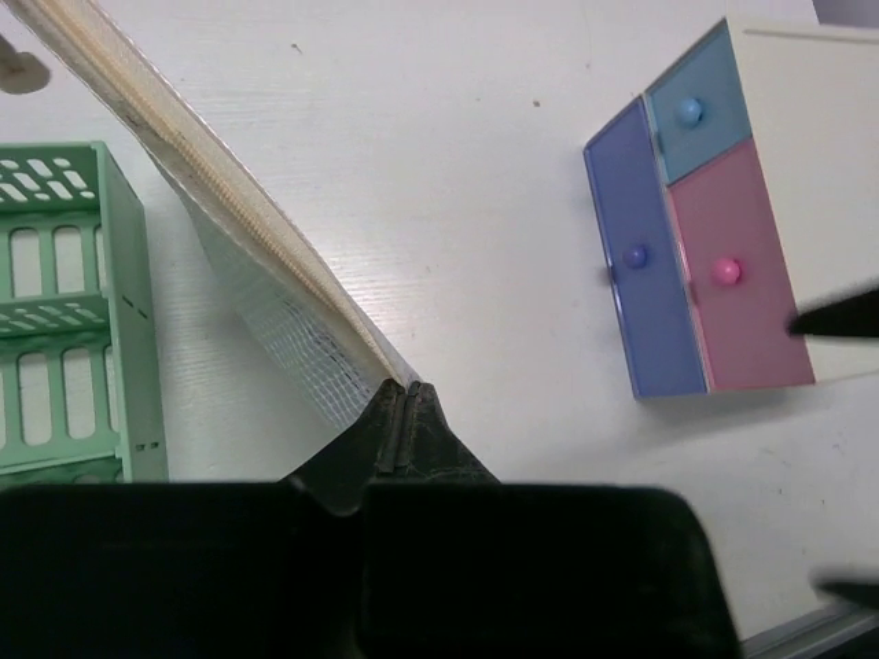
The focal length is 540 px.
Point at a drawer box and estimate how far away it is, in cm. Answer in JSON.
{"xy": [756, 225], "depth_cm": 32.5}
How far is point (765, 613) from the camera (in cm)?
45.1
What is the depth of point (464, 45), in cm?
46.1
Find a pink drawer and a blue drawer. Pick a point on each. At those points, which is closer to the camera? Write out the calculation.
Pink drawer: pixel (734, 260), depth ≈ 34.2 cm
Blue drawer: pixel (664, 360), depth ≈ 41.2 cm
Compare the depths: 34.2 < 41.2
Answer: pink drawer
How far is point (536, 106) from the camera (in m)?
0.47
